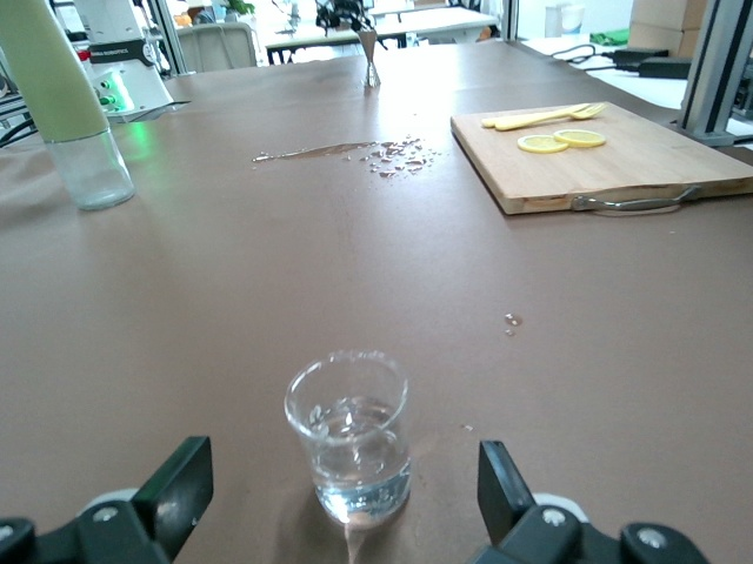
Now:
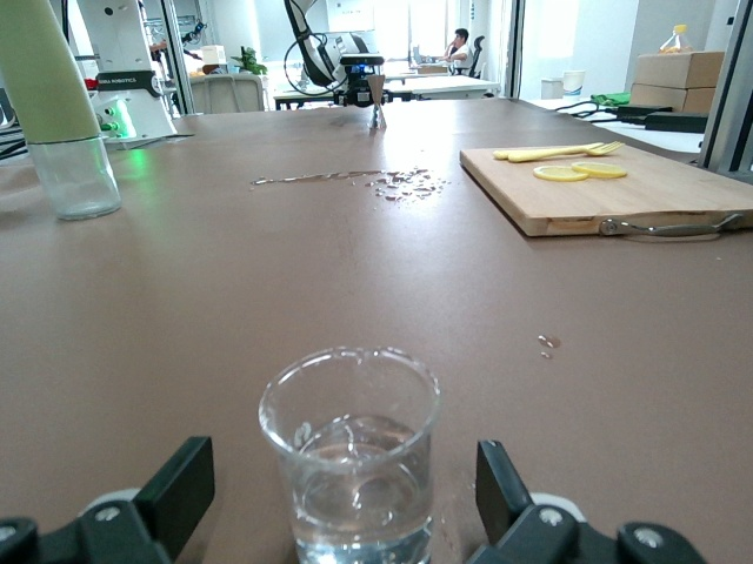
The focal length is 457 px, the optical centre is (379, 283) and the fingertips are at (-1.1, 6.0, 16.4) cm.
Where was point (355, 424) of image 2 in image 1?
[351, 403]
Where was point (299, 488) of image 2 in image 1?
[314, 453]
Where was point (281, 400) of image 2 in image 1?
[299, 392]
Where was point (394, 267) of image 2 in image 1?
[387, 251]
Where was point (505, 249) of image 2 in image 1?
[485, 228]
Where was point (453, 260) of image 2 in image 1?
[439, 241]
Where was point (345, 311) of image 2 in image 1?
[344, 298]
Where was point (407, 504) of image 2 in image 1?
[393, 456]
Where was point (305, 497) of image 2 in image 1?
[319, 459]
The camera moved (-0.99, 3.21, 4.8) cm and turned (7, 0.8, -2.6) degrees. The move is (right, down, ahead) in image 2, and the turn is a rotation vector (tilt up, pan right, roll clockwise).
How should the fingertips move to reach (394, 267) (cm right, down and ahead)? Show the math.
In image 1: (387, 251)
Lens distortion: small
With the camera's turn undone = (387, 251) rotated by (-7, -0.8, 2.6) degrees = (381, 307)
Parallax in y = 307 - 267 = 40 px
Pixels from centre = 307 - 283 = 24 px
Depth = (focal length * move down - pixels from centre * move ahead) / parallax = (457 * 3.21 - 24 * 4.8) / 40 = (1466.97 - 115.2) / 40 = 1351.77 / 40 = 33.8 cm
Right of the camera = (x - centre x) * depth / focal length = (394 - 379) * 33.8 / 457 = 1.1 cm
Down from the camera = (y - centre y) * depth / focal length = (267 - 283) * 33.8 / 457 = -1.2 cm
From the fingertips = (right, down, depth) - fingertips = (1.1, -1.2, 33.8) - (-1.1, 6.0, 16.4) = (2.2, -7.2, 17.4) cm
Is that point where the fingertips would close? no
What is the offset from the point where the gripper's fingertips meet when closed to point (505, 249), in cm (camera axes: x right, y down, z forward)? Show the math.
In image 1: (485, 228)
Lens distortion: small
With the camera's turn undone = (485, 228) rotated by (-7, -0.8, 2.6) degrees = (479, 289)
Parallax in y = 289 - 249 = 40 px
Pixels from centre = 289 - 283 = 6 px
Depth = (focal length * move down - pixels from centre * move ahead) / parallax = (457 * 3.21 - 6 * 4.8) / 40 = (1466.97 - 28.8) / 40 = 1438.17 / 40 = 36.0 cm
Right of the camera = (x - centre x) * depth / focal length = (505 - 379) * 36.0 / 457 = 9.9 cm
Down from the camera = (y - centre y) * depth / focal length = (249 - 283) * 36.0 / 457 = -2.7 cm
From the fingertips = (right, down, depth) - fingertips = (9.9, -2.7, 36.0) - (-1.1, 6.0, 16.4) = (11.0, -8.7, 19.6) cm
Is that point where the fingertips would close? no
